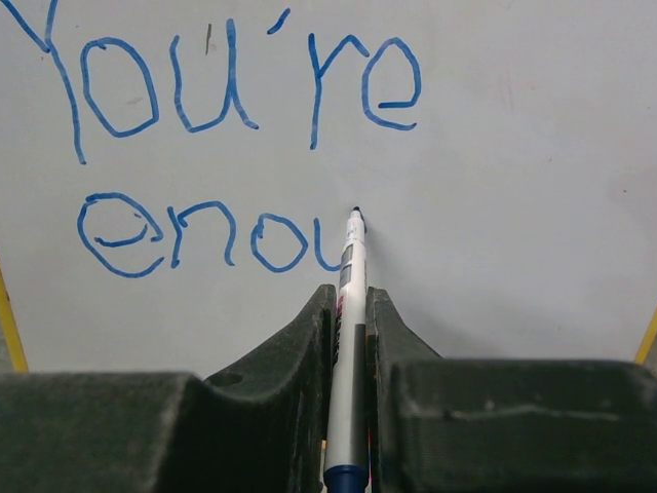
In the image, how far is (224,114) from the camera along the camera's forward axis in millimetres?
192

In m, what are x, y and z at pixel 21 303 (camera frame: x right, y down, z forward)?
(-0.147, 0.027, 0.228)

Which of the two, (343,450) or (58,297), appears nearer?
(343,450)

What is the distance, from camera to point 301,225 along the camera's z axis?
8.36 inches

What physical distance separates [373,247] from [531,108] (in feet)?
0.313

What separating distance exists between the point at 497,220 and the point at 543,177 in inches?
1.15

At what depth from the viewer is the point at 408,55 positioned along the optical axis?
7.09 inches

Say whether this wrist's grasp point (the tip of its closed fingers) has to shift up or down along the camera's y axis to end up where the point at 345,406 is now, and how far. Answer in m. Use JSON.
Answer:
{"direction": "down", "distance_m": 0.019}

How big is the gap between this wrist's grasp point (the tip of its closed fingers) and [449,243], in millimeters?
86

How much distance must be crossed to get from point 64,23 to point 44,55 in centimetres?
1.5

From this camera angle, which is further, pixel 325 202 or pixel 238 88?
pixel 325 202

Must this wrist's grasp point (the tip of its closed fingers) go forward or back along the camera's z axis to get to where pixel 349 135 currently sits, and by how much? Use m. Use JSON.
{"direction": "forward", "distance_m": 0.045}

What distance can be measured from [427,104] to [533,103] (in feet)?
0.154

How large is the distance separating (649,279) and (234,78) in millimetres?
231

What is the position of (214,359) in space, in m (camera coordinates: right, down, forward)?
(-0.060, 0.060, 0.244)

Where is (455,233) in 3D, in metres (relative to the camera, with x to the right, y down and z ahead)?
(0.062, -0.006, 0.213)

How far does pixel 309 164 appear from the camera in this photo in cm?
20.0

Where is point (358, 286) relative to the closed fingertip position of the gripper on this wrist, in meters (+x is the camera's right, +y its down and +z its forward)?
(0.001, -0.005, 0.003)

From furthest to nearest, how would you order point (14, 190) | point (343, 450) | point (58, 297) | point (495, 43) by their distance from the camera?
point (58, 297) → point (14, 190) → point (495, 43) → point (343, 450)

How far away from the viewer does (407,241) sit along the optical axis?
0.707 ft

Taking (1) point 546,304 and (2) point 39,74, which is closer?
(2) point 39,74

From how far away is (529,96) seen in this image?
0.185 metres

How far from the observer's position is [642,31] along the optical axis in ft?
0.567

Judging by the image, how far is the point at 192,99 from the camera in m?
0.189

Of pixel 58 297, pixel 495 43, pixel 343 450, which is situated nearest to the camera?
pixel 343 450

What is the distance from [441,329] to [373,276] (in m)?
0.050

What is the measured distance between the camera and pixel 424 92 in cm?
18.6
